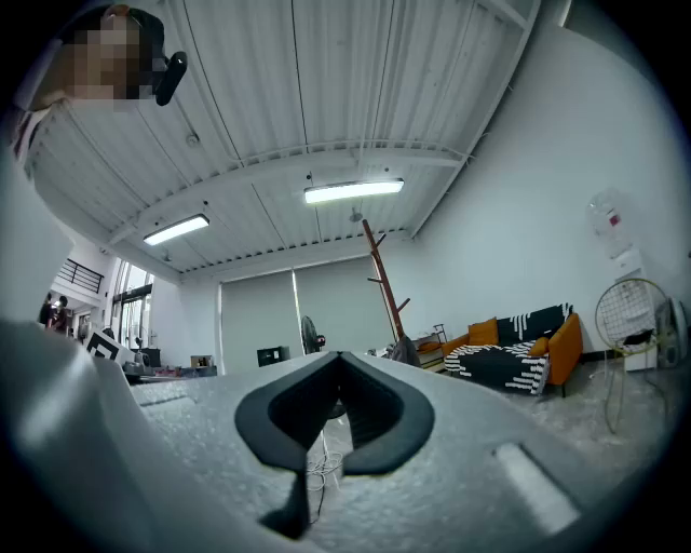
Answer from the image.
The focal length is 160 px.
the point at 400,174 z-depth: 6.6 ft
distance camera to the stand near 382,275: 2.8 ft
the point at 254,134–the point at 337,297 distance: 9.2 ft
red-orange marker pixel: not in frame
